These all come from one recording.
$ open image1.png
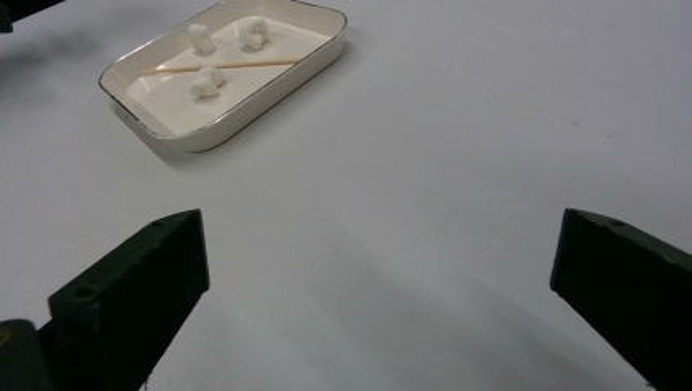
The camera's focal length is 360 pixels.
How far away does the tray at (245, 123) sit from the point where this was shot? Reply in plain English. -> The depth is 21.1 centimetres.
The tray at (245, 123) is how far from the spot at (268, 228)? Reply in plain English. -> approx 8.1 centimetres
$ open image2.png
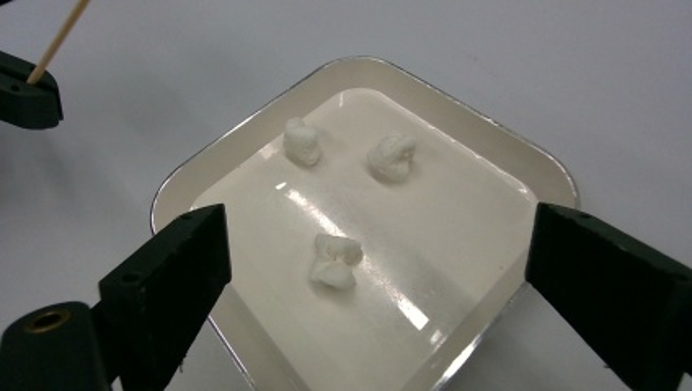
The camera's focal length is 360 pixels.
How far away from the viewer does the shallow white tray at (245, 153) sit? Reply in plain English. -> 19.4 centimetres, roughly.
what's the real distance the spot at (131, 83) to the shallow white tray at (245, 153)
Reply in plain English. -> 12.7 centimetres
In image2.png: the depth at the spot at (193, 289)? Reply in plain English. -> 7.4 centimetres, roughly.
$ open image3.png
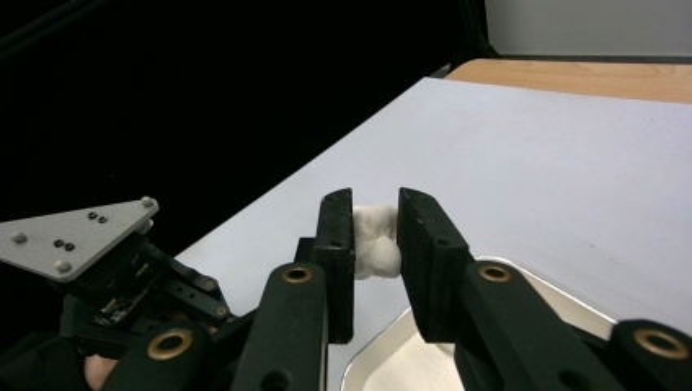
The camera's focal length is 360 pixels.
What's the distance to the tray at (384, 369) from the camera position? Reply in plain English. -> The tray at (384, 369) sits about 24.5 centimetres away.
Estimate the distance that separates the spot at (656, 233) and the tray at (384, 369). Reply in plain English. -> About 20.3 centimetres, straight-line.
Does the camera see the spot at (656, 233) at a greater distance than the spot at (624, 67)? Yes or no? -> no
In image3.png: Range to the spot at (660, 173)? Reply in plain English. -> Around 26.4 centimetres.
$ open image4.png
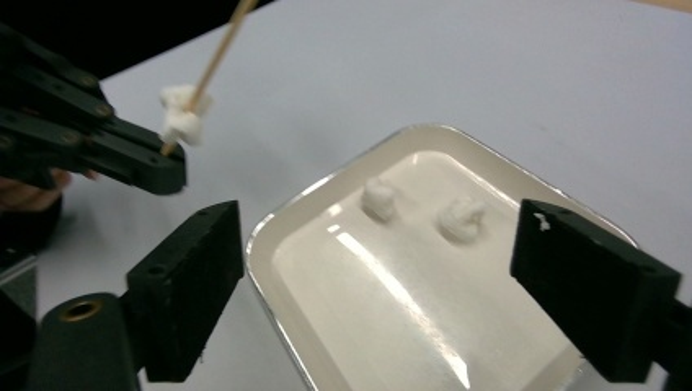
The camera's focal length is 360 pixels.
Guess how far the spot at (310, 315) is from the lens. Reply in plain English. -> The spot at (310, 315) sits about 18.0 centimetres away.
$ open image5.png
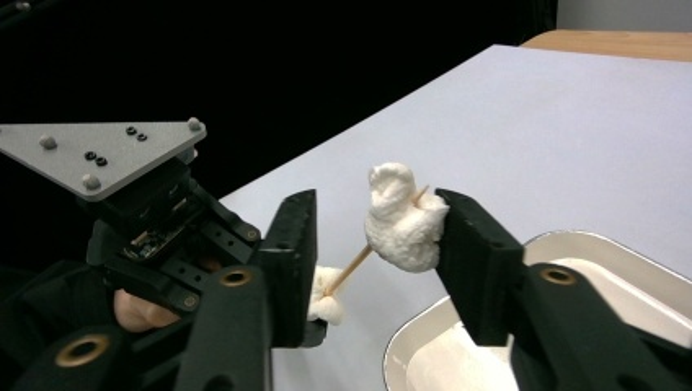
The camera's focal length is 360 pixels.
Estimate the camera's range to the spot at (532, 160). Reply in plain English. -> Around 30.3 centimetres.
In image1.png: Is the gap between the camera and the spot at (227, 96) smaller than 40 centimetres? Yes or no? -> yes
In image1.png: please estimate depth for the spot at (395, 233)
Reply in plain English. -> The depth is 14.5 centimetres.
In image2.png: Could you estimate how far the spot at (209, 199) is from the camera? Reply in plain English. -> About 18.5 centimetres.
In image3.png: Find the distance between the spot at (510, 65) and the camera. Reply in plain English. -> About 52.4 centimetres.
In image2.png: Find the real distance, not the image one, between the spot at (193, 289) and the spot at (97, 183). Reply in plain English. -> It comes to 17.5 centimetres.
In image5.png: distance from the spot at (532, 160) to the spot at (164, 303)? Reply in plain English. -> Roughly 29.5 centimetres.
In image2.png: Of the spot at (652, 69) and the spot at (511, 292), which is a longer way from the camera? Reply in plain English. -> The farther one is the spot at (652, 69).
